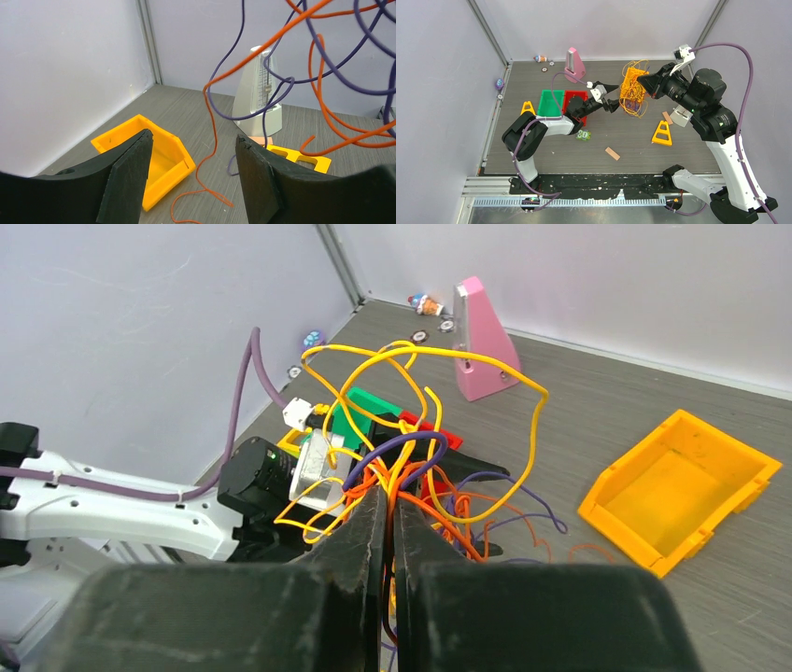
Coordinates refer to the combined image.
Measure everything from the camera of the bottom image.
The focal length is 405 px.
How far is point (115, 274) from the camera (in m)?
0.66
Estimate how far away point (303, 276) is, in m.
0.92
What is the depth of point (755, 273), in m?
0.49
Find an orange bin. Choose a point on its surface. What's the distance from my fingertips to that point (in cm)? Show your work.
Where the fingertips would meet: at (389, 495), depth ≈ 14.9 cm
Orange bin: at (673, 485), depth ≈ 53.6 cm
Forward = object depth - fingertip depth = 53.6 - 14.9 = 38.7 cm
Right of the fingertips ≈ 37.1 cm
Down from the fingertips ≈ 3.2 cm
Straight-line distance = √(forward² + right² + down²) = √(38.7² + 37.1² + 3.2²) = 53.7 cm
